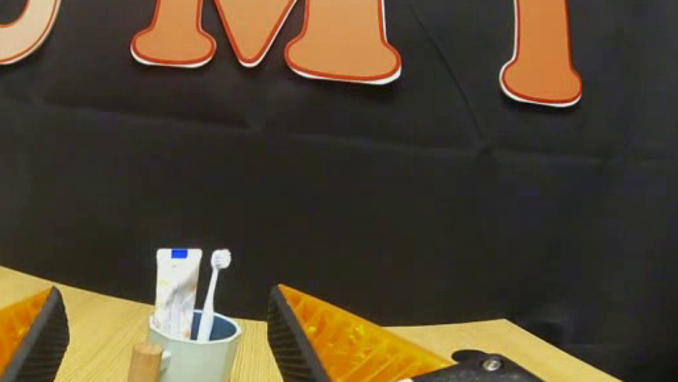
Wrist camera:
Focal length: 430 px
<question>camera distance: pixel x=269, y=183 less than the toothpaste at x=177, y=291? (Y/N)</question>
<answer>N</answer>
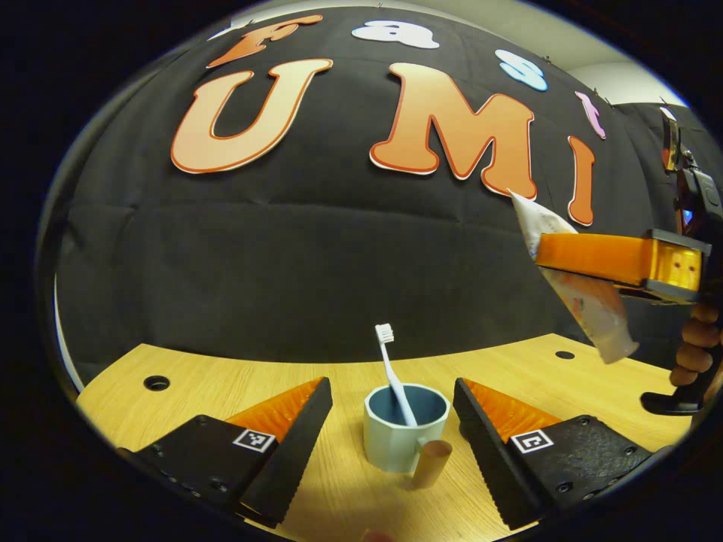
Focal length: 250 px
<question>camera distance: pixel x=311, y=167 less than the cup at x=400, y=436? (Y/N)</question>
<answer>N</answer>
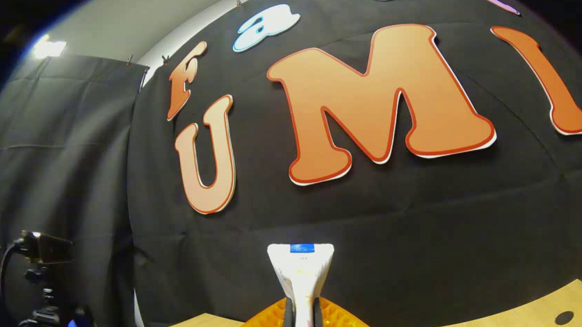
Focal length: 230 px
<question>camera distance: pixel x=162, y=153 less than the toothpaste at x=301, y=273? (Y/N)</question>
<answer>N</answer>
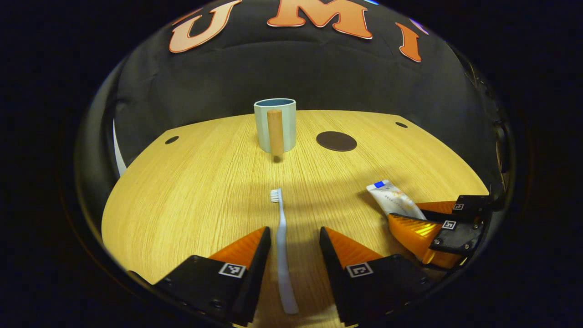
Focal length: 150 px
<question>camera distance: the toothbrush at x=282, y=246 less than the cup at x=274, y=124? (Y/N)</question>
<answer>Y</answer>
